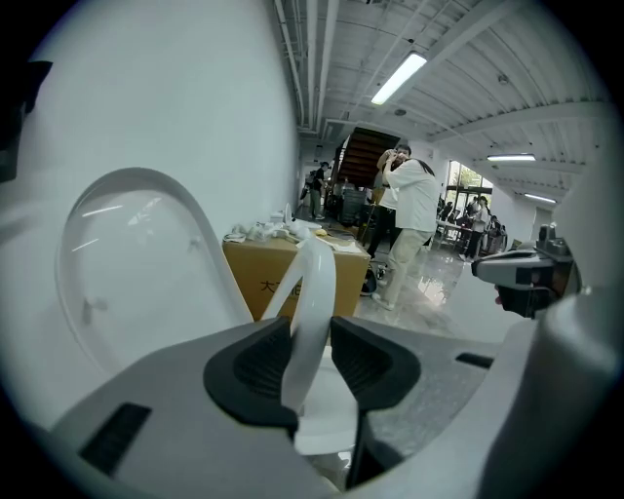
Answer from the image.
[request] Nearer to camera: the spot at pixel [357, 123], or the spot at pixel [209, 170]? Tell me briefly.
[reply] Pretty sure it's the spot at pixel [209, 170].
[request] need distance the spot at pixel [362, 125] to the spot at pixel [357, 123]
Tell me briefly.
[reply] Just about 15 centimetres.
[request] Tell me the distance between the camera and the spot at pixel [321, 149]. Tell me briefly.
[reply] Close to 432 centimetres.
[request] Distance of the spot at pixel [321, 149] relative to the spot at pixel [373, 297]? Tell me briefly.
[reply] That's roughly 474 centimetres.
